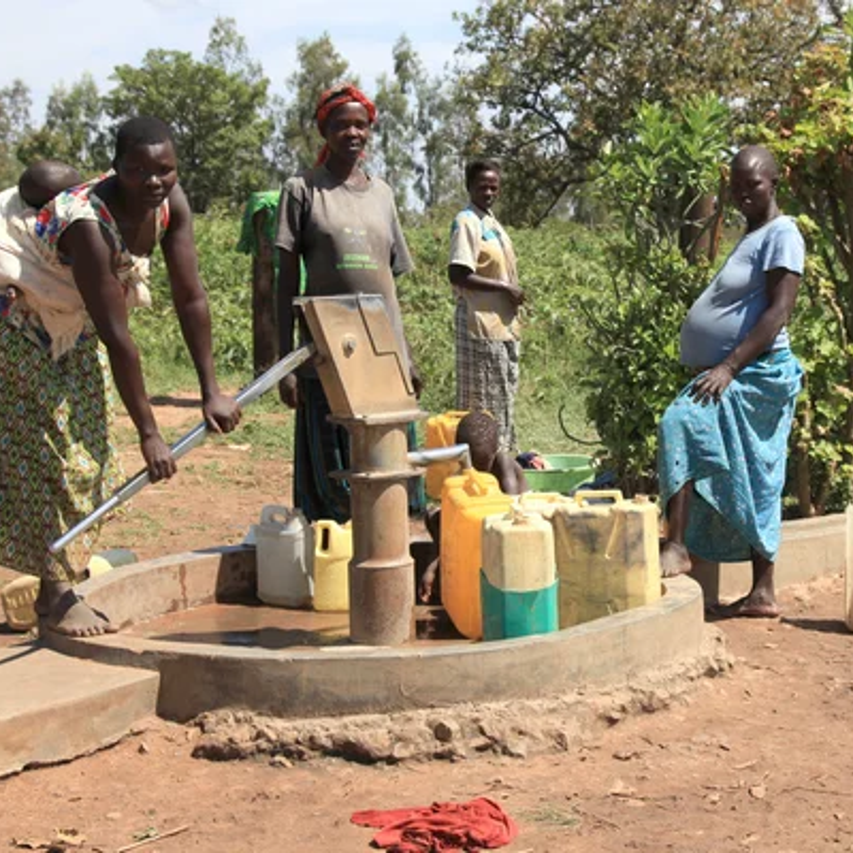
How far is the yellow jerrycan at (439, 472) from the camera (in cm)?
596.5
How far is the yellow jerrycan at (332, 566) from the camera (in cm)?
460.5
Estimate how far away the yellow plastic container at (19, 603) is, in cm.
500.8
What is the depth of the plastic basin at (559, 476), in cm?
684.0
